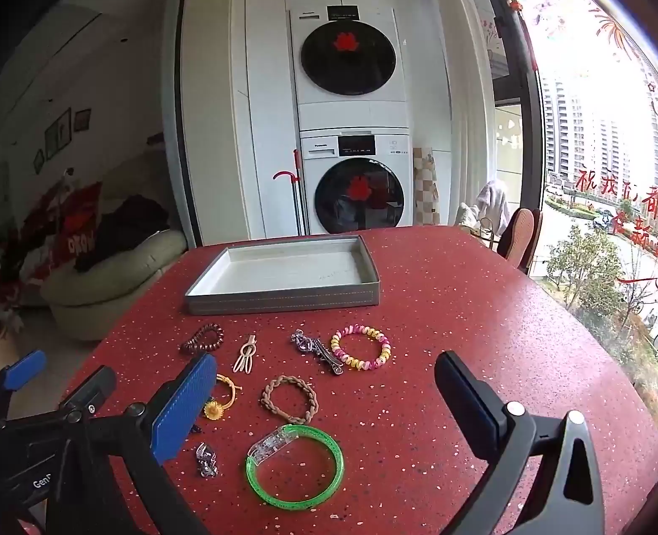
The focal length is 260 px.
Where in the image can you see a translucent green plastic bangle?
(296, 468)

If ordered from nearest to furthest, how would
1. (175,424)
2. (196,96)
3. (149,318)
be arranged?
(175,424) → (149,318) → (196,96)

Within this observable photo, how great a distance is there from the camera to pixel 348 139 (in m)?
1.257

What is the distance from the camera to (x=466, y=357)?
24.8 cm

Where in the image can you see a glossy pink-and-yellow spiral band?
(362, 347)

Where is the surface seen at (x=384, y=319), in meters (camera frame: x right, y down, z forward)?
(0.074, 0.068, 0.332)

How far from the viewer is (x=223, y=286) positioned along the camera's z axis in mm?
443

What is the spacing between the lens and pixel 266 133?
1.269 m

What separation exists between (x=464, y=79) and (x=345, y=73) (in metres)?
0.614

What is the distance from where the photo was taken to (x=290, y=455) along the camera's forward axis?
0.168 meters

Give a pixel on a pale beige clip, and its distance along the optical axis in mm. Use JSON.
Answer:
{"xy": [246, 353], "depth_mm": 281}

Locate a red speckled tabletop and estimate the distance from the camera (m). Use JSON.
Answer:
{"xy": [458, 296], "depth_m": 0.363}

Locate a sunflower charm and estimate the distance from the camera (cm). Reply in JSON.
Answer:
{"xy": [220, 399], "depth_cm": 22.2}

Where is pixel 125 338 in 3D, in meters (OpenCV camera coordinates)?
(-0.332, 0.112, 0.314)

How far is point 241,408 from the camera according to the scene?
0.213 metres

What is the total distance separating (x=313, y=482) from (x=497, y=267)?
18.68 inches

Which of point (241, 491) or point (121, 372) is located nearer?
point (241, 491)

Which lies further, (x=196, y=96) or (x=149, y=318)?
(x=196, y=96)

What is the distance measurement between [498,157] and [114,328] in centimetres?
174.2

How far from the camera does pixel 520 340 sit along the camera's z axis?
0.829 feet

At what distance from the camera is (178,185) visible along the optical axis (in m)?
1.079

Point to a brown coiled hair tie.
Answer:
(203, 339)

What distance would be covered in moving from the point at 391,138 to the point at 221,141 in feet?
2.840
